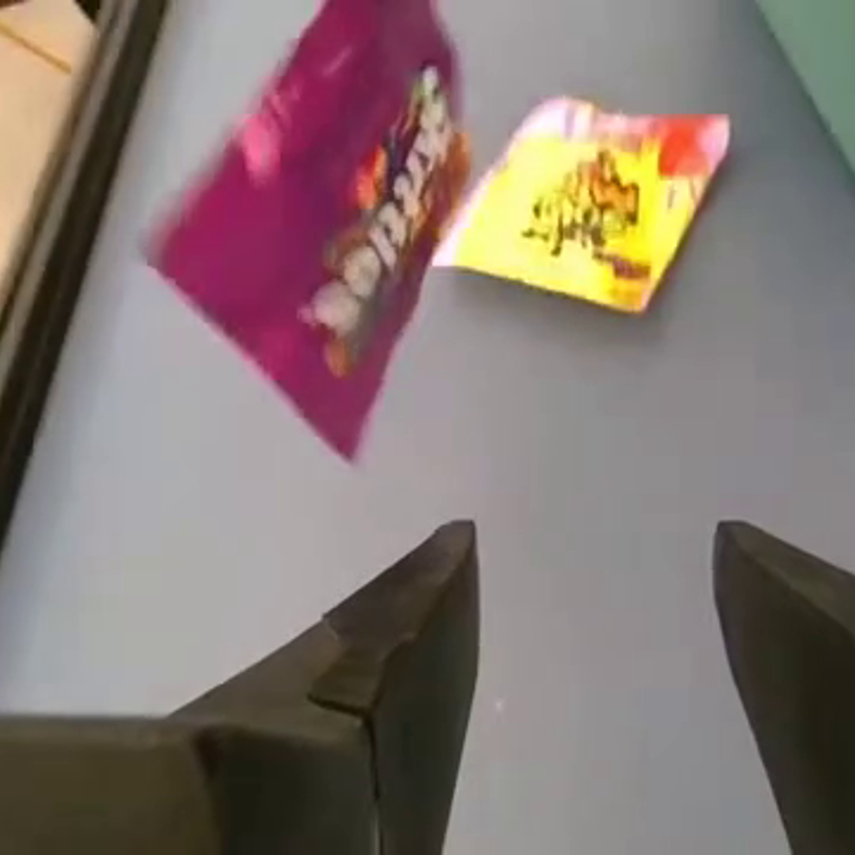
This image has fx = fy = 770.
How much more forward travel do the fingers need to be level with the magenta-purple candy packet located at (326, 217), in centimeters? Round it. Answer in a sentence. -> Moving straight along its axis, the tool tip reaches the level of the magenta-purple candy packet located at (326, 217) after 5 cm.
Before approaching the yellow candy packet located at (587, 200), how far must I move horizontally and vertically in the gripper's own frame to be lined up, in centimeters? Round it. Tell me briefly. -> Shift 1 cm to the right and 4 cm up.
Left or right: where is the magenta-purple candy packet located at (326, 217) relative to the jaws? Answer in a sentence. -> To reach the magenta-purple candy packet located at (326, 217), the hand has to go left.
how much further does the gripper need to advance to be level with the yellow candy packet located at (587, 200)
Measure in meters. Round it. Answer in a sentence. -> Counting only the direction the gripper points, the yellow candy packet located at (587, 200) is ahead of the jaw tips by 0.17 m.
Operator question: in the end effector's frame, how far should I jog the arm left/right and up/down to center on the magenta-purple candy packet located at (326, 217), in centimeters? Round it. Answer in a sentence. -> It's 5 cm to the left and 4 cm up in the gripper's frame.
